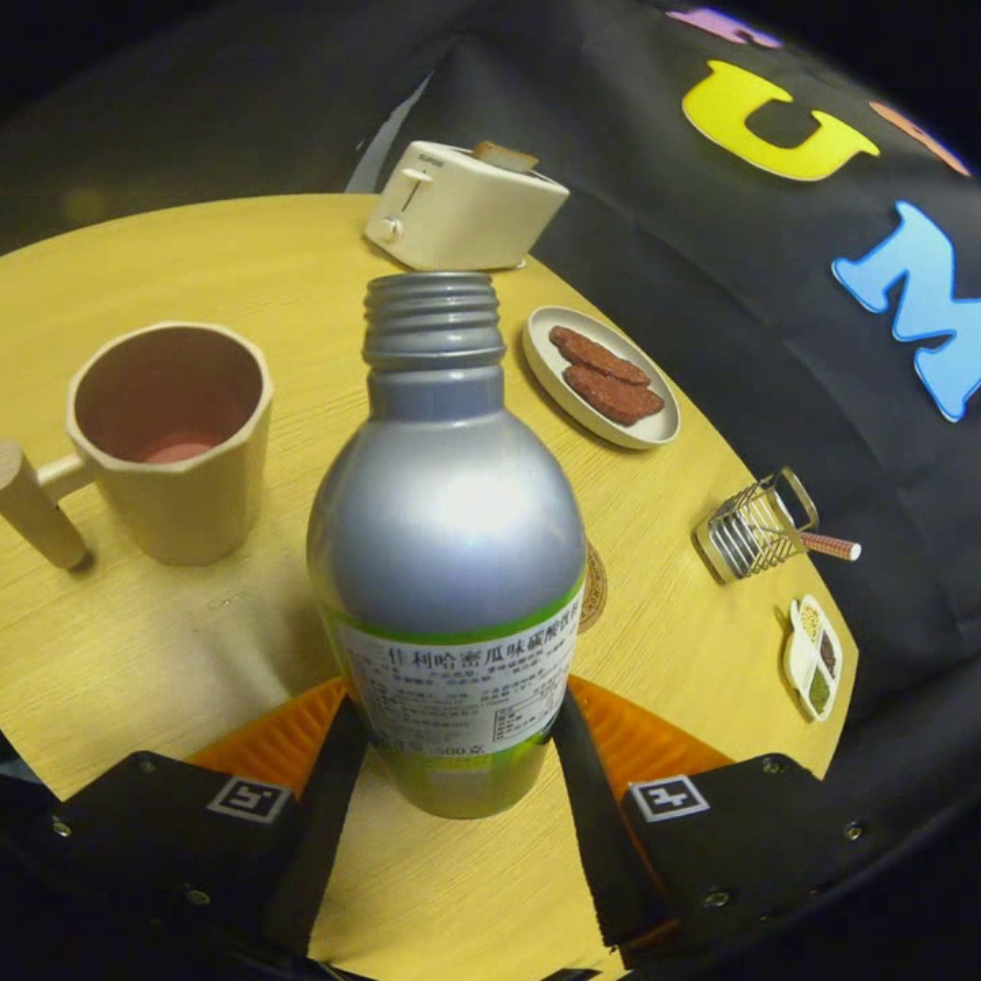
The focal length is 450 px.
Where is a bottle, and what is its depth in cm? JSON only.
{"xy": [446, 522], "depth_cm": 7.5}
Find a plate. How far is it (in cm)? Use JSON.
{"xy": [651, 431], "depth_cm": 40.3}
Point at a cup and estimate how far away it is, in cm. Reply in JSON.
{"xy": [173, 386], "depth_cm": 17.3}
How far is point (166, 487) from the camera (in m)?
0.128
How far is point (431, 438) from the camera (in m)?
0.080
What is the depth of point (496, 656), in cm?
8.3
